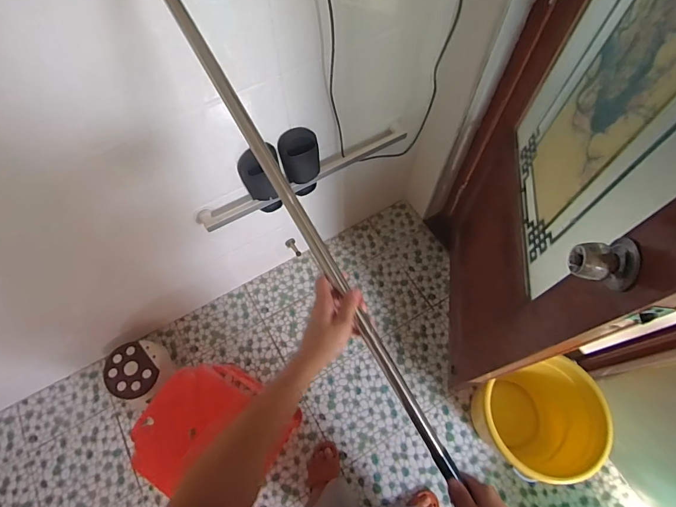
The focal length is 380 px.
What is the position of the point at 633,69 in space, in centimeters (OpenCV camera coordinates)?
(44.8, -27.9, 57.2)

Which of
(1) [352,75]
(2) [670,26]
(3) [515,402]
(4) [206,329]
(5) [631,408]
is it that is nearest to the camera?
(2) [670,26]

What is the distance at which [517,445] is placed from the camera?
51.99 inches

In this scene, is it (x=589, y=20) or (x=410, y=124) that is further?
(x=410, y=124)

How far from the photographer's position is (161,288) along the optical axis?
148.4 cm

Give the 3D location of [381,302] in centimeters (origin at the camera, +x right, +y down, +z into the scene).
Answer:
(18.1, 20.3, 155.7)

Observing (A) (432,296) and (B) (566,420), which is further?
(A) (432,296)

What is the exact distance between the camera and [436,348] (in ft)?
4.904

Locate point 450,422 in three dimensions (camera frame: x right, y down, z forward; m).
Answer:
(0.411, 0.620, 1.382)

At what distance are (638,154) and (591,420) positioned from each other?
3.169 feet

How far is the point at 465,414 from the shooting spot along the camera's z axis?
139.5 centimetres

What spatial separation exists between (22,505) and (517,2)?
209.2 centimetres

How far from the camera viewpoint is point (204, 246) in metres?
1.451

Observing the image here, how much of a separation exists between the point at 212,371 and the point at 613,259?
0.943 m

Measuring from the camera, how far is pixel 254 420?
1.341ft

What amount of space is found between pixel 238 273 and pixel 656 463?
154.4 centimetres

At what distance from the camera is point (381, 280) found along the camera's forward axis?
5.302 feet

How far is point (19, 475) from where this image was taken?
1.316m

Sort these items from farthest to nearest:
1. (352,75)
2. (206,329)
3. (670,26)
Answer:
(206,329), (352,75), (670,26)

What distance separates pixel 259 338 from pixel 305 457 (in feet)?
1.521

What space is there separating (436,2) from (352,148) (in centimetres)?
43.4

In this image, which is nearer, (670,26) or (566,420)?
(670,26)

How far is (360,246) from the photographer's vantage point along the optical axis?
1.657 metres
